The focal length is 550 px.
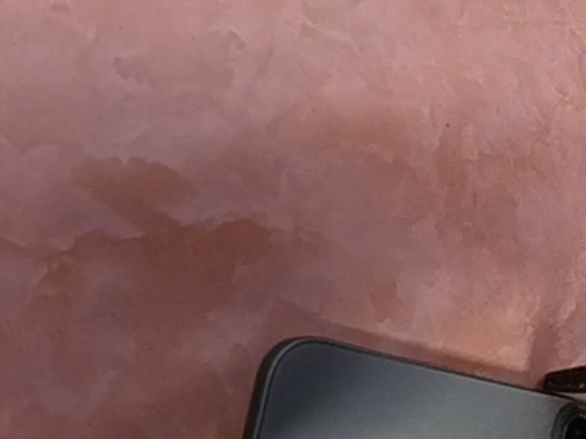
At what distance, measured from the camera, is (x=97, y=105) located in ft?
0.41

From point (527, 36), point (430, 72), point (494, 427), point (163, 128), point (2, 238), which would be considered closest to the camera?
point (2, 238)

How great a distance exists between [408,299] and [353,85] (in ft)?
0.21

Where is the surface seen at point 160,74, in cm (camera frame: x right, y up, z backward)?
(-3.3, 3.7, -13.3)

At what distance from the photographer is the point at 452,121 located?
0.17 metres

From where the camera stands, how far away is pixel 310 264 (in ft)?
0.46

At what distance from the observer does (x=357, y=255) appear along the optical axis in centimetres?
14.8

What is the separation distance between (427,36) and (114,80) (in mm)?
105

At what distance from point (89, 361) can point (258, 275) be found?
4.5 cm

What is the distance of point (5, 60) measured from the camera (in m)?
0.12

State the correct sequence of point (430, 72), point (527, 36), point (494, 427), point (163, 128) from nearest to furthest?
1. point (163, 128)
2. point (494, 427)
3. point (430, 72)
4. point (527, 36)

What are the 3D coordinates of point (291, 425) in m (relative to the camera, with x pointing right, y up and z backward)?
(0.000, -0.049, -0.125)

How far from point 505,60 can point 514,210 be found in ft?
0.19

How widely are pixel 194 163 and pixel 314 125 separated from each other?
3.6 cm

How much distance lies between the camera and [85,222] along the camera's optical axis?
0.12 meters

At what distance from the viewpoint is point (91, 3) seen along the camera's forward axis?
0.13 meters

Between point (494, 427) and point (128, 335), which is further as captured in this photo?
point (494, 427)

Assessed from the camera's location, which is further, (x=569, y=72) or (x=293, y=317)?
(x=569, y=72)

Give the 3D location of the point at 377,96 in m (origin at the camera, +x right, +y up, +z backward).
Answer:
(0.025, 0.037, -0.162)

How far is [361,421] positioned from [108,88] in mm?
104

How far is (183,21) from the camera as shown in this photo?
139 millimetres

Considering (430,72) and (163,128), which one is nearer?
(163,128)

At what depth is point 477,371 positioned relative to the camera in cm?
16.0
